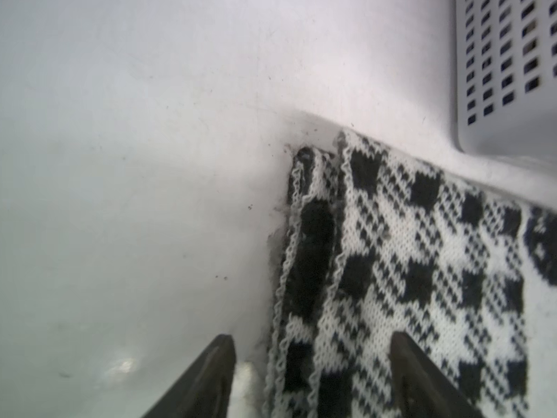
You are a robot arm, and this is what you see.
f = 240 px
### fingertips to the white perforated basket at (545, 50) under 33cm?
yes

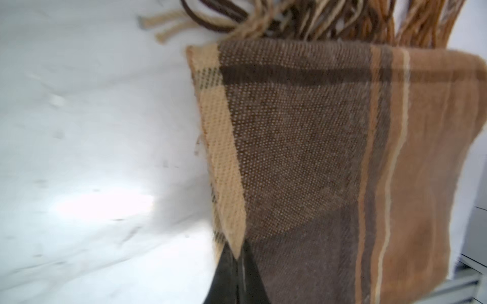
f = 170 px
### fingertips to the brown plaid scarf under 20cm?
yes

